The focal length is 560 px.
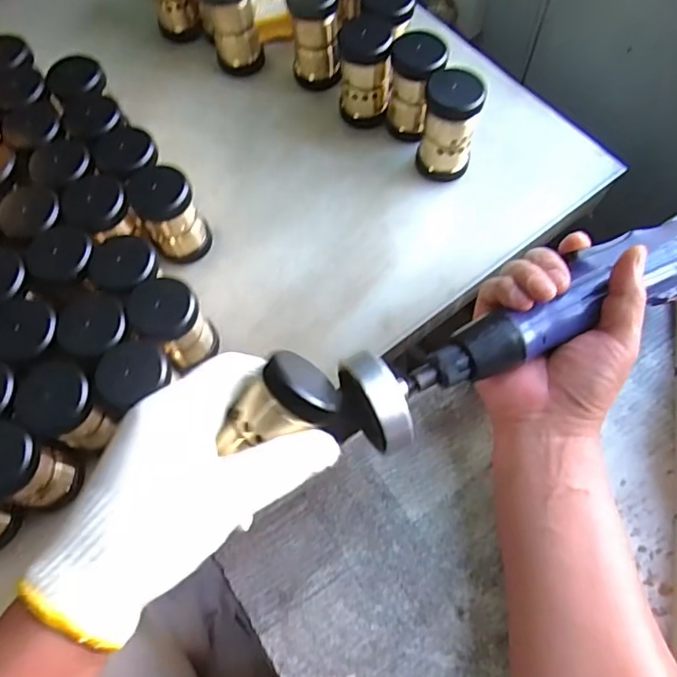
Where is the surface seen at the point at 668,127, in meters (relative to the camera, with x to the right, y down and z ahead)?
(0.332, -0.213, 0.563)

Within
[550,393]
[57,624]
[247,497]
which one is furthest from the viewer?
[550,393]

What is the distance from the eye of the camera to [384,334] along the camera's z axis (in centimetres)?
43.5

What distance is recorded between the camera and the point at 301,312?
445 millimetres

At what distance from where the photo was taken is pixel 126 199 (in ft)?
1.34

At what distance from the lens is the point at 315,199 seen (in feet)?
1.61

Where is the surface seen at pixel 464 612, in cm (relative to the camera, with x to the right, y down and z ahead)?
(8.0, 17.4, 35.6)

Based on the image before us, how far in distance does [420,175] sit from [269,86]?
18.0cm

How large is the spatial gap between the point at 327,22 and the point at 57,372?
36.3 centimetres

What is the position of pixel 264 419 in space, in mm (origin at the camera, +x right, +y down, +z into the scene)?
(-38, 42, 289)

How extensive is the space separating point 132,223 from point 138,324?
0.365 feet

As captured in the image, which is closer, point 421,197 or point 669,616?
point 669,616

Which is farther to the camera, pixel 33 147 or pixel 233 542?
pixel 33 147

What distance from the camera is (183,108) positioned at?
527 millimetres

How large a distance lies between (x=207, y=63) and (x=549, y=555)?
0.53 m

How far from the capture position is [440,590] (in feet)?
1.19

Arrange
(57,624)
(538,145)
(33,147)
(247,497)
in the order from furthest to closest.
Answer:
(538,145) → (33,147) → (247,497) → (57,624)

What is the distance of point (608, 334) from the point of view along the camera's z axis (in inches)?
13.26

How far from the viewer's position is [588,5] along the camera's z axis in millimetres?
576

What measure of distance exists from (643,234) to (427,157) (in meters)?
0.18

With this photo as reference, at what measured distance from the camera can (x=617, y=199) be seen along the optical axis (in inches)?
24.64

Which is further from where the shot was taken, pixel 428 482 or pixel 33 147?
pixel 33 147

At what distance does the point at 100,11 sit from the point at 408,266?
44.8 centimetres
